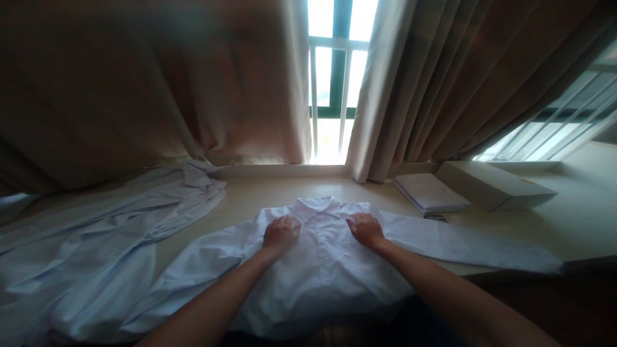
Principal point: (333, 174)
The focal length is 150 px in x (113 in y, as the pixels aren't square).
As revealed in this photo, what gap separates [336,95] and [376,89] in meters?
0.21

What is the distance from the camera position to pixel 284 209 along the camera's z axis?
58.5 centimetres

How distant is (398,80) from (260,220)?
755mm

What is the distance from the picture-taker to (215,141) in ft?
2.23

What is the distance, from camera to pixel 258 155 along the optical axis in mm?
774

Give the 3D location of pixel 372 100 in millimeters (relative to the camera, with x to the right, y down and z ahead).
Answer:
(140, -355, 552)

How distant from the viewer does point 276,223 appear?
0.44m

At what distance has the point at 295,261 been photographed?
1.328ft

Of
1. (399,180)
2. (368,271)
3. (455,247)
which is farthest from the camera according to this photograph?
(399,180)

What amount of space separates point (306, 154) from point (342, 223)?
0.50 meters

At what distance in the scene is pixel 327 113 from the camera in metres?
0.76

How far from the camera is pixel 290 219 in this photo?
46.4cm

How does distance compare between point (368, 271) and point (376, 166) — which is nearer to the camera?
point (368, 271)

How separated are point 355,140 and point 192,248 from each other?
2.417ft

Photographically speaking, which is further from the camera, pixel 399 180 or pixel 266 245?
pixel 399 180

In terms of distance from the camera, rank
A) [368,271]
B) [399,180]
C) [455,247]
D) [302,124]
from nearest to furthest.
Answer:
1. [368,271]
2. [455,247]
3. [302,124]
4. [399,180]

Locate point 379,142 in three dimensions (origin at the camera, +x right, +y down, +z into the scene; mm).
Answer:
(189, -177, 628)

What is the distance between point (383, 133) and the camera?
60.3cm

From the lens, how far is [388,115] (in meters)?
0.56

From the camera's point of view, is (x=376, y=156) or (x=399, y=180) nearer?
(x=376, y=156)

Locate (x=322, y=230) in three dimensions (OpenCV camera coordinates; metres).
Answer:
(-0.039, 0.243, 0.499)

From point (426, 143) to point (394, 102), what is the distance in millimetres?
397

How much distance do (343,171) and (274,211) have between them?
1.330 feet
